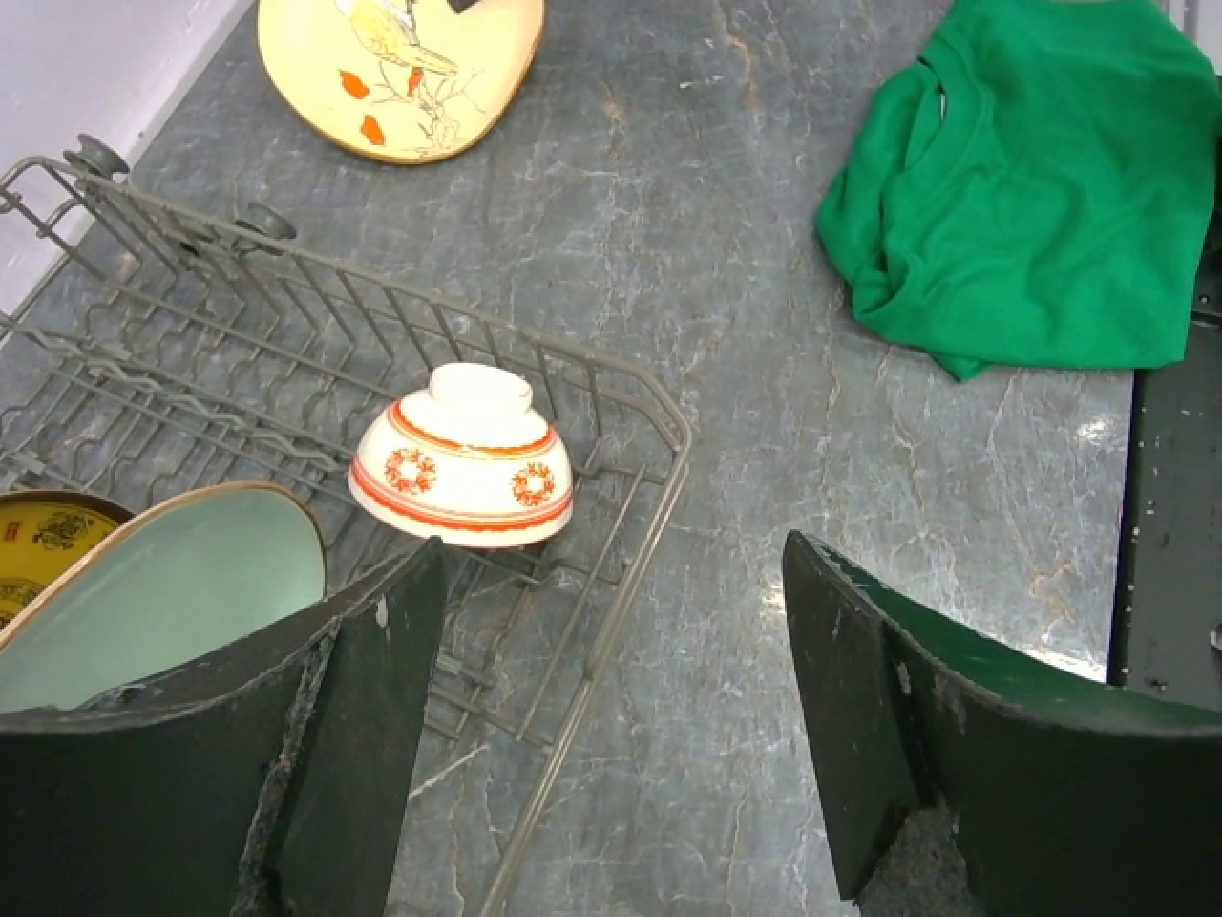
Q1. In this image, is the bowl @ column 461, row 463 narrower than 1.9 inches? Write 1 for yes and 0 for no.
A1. 0

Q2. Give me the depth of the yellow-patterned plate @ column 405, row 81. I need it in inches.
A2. roughly 21.2 inches

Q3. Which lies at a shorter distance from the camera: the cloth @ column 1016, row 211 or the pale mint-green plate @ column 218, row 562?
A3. the pale mint-green plate

